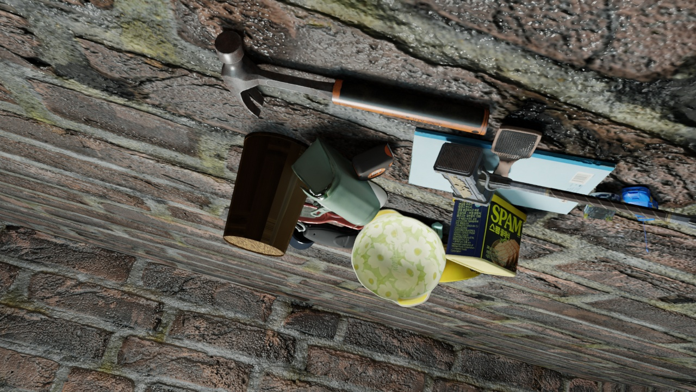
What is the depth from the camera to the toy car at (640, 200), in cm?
67.8
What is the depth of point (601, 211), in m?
0.690
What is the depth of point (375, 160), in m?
0.711
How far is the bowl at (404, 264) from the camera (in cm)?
102.6
